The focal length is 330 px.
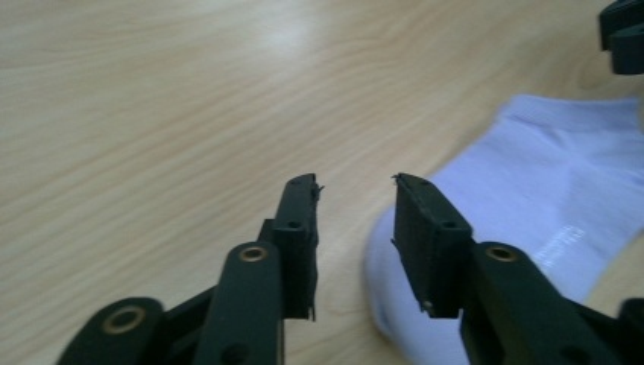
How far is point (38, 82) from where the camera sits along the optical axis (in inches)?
7.74

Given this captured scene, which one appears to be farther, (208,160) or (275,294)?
(208,160)

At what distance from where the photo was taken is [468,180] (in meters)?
0.176

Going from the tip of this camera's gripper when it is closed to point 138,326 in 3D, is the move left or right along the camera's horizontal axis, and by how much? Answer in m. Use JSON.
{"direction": "left", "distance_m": 0.042}

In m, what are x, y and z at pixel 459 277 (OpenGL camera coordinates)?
(0.032, -0.022, -0.076)

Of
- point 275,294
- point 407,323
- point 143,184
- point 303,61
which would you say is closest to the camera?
point 275,294

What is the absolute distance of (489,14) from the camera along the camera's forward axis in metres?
0.260

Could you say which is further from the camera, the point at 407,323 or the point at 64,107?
the point at 64,107

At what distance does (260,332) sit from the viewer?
52 mm

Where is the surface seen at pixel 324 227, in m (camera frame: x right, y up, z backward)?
(0.001, -0.021, -0.159)

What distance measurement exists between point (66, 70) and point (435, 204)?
0.770ft

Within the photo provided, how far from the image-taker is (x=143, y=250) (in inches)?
5.86

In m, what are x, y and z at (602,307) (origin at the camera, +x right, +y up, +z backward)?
(0.126, -0.056, -0.147)

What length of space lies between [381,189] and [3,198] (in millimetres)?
185

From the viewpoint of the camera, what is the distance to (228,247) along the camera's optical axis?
5.98 inches

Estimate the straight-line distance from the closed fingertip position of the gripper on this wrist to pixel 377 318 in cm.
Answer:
5.8

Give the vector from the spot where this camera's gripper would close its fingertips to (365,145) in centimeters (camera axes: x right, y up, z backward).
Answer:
(1.5, 2.9, -7.3)

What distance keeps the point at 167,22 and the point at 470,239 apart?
0.818ft

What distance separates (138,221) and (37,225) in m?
0.046

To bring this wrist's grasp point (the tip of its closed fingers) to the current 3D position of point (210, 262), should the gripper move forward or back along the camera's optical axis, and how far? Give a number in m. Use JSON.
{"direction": "forward", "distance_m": 0.034}

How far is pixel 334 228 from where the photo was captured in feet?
0.524

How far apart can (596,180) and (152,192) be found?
0.236 meters

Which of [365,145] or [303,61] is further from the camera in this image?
[303,61]

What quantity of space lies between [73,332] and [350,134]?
0.156m

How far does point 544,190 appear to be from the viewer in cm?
17.5

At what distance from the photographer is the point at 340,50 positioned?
22.7 cm

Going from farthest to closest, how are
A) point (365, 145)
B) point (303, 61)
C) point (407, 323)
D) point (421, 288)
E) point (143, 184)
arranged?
1. point (303, 61)
2. point (365, 145)
3. point (143, 184)
4. point (407, 323)
5. point (421, 288)
